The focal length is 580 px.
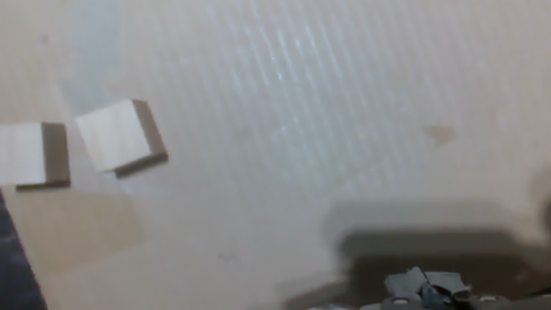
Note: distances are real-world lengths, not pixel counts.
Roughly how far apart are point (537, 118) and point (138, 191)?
0.749 ft

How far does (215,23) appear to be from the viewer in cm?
32.9

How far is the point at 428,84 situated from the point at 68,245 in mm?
220

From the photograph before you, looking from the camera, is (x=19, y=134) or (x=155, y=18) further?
(x=155, y=18)

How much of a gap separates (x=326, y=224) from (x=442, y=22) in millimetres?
132

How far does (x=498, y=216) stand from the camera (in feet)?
1.061

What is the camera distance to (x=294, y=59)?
0.328m

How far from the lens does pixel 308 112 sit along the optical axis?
1.075 ft

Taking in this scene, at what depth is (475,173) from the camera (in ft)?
1.060

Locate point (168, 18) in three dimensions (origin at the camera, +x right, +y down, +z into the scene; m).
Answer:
(-0.059, -0.076, 0.330)

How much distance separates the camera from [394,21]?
0.325 metres

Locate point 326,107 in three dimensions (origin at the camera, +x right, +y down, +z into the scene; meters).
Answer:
(0.029, -0.027, 0.327)

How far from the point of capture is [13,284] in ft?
1.151

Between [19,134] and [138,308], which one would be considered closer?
[19,134]

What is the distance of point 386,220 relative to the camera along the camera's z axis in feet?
1.072

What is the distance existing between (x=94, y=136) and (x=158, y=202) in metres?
0.054

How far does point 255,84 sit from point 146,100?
61mm

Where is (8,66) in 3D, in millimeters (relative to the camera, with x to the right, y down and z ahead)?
(-145, -48, 333)

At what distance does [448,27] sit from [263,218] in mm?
150

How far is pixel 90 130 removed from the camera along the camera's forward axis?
300 millimetres
